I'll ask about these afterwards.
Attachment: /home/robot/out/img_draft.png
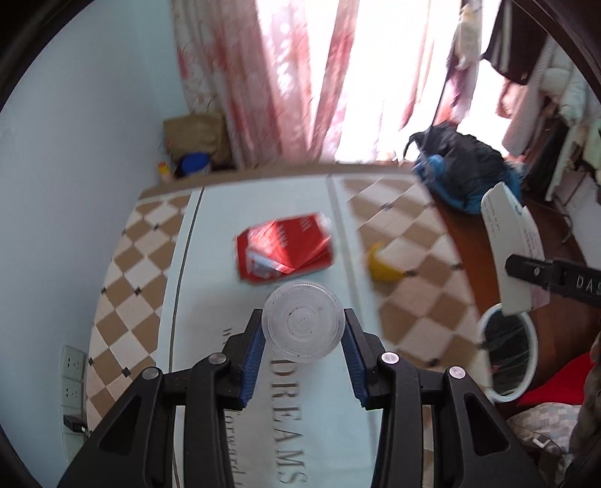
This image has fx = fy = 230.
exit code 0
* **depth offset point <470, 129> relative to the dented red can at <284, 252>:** 59.1 cm
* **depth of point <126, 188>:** 62.9 cm
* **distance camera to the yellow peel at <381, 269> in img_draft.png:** 25.8 cm
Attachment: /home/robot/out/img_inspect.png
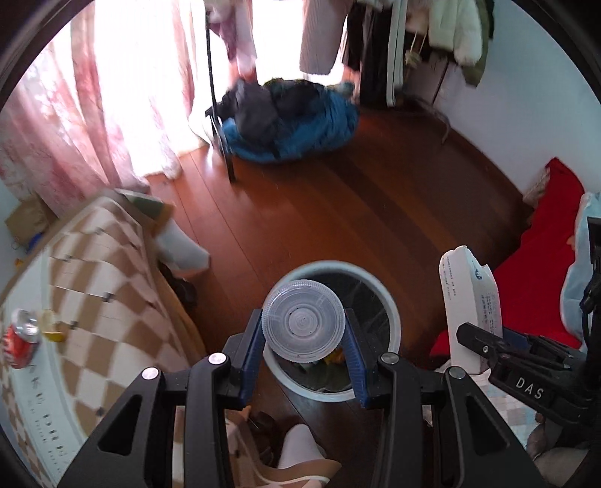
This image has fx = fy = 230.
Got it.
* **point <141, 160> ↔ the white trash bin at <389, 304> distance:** 103.3 cm
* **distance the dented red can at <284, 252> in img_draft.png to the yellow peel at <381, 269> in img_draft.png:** 11.4 cm
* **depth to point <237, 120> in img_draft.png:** 80.4 cm
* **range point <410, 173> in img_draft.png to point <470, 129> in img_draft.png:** 95.8 cm
